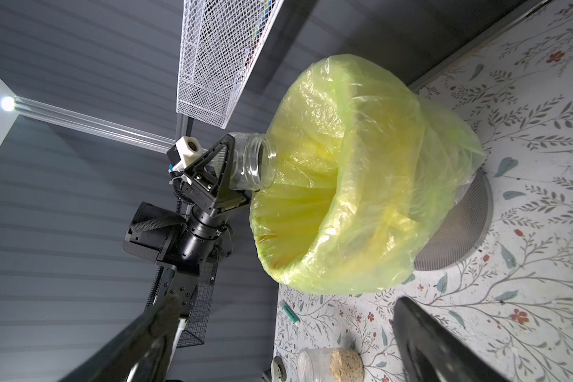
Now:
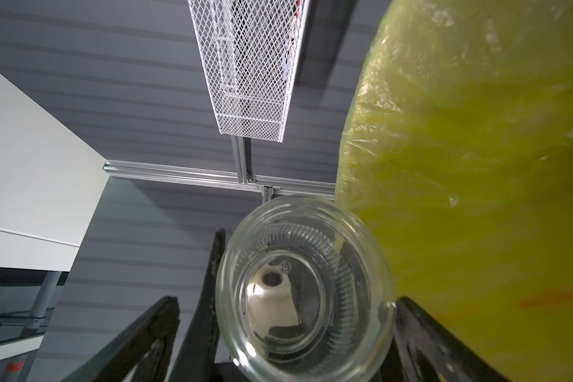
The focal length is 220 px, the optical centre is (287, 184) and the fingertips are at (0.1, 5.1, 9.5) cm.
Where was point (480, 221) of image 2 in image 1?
[320, 196]
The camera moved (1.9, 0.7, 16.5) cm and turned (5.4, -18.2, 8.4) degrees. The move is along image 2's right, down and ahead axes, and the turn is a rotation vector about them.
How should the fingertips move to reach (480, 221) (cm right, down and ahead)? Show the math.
Match in image 1: (320, 196)
Lens distortion: small
Without the rotation = (320, 196) rotated by (-5.4, 18.2, -8.4) degrees = (402, 208)
Parallax in x = 402 - 480 = -78 px
Pixels from centre = 402 - 287 = 115 px
Depth = (focal length · move right - pixels from centre · move ahead) / parallax = (220 · 1.9 - 115 · 16.5) / (-78) = (418 - 1897.5) / (-78) = -1479.5 / (-78) = 19.0 cm
Right of the camera ≈ 16.7 cm
Down from the camera ≈ 3.0 cm
Offset = (right, down, depth) - fingertips = (16.7, 3.0, 19.0) - (0.1, 5.1, 9.5) = (16.6, -2.1, 9.5) cm
Between the fingers? no
